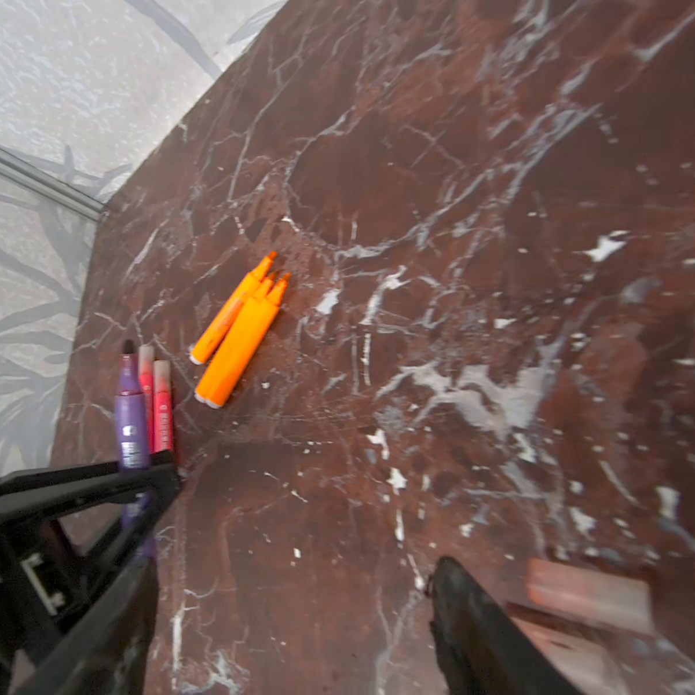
what sideways move puts the gripper in line with the orange pen at (x=209, y=341) in inches? Answer: left: 2.7
How far ahead of the fingertips is the purple pen at (x=132, y=399), measured along the gripper's pointing direction in inches? Leave out the unit. Answer: 4.1
Lateral shift needed to align the end effector with the purple pen at (x=132, y=399) in inches? Answer: left: 3.0
